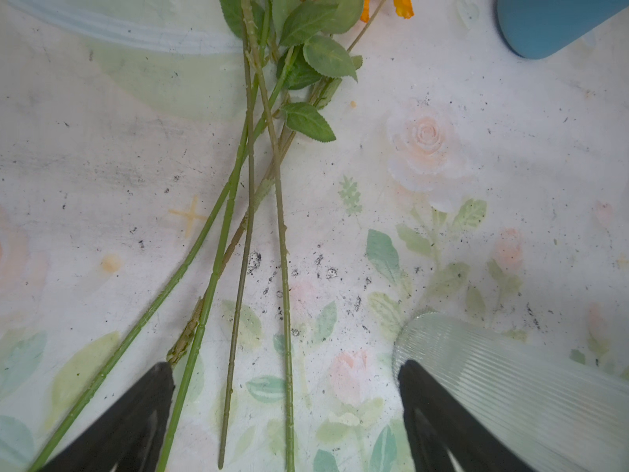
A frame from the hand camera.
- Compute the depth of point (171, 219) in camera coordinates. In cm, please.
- Roughly 19.2 cm
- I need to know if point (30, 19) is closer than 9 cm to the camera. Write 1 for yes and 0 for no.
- 0
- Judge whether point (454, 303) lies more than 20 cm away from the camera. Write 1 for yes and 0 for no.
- 1
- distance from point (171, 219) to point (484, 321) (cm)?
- Roughly 31.9 cm
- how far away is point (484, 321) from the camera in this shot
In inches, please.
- Roughly 11.8 in
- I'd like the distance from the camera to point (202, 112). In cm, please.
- Roughly 20.4 cm
